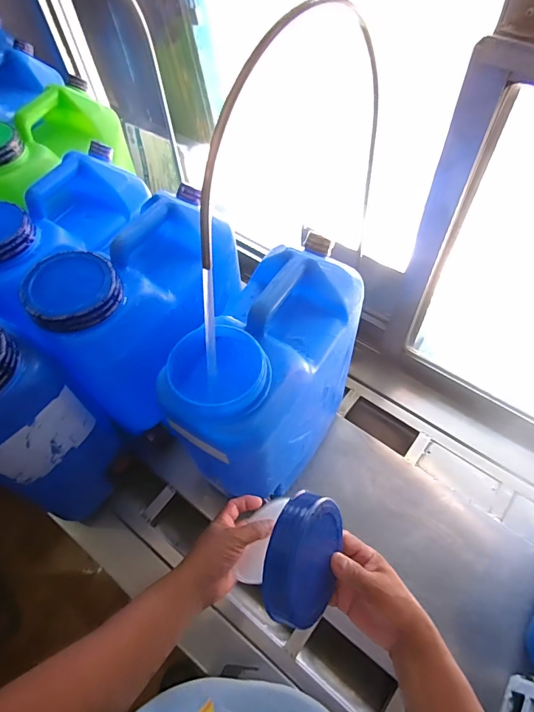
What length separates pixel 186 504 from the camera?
0.819 meters

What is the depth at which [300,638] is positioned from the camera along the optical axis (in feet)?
2.242

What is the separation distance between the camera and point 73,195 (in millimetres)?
733

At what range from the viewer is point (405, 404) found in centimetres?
94.0

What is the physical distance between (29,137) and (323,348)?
2.441 feet

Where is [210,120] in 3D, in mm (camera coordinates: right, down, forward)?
(-193, -815, 1493)

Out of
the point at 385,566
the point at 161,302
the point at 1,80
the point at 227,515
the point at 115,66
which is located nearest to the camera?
the point at 385,566

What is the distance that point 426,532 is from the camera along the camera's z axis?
0.757 meters

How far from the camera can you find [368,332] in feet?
3.138

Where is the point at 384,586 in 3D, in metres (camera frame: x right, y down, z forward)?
(0.120, 0.235, 0.409)

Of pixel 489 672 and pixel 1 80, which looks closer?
pixel 489 672

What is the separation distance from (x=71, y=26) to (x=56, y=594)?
65.07 inches

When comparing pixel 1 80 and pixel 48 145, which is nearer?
pixel 48 145

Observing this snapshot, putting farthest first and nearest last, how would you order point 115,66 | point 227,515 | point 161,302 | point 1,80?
point 115,66 → point 1,80 → point 161,302 → point 227,515

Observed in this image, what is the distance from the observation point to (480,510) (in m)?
0.780

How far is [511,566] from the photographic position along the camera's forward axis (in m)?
0.713

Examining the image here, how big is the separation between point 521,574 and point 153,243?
839 millimetres

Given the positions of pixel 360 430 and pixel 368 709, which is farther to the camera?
pixel 360 430

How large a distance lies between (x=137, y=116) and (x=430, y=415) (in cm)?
163.7

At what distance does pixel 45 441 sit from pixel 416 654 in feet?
1.713

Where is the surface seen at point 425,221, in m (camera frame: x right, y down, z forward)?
(0.242, -0.203, 0.633)

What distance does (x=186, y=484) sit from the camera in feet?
2.695

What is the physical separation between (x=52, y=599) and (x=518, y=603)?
1418mm
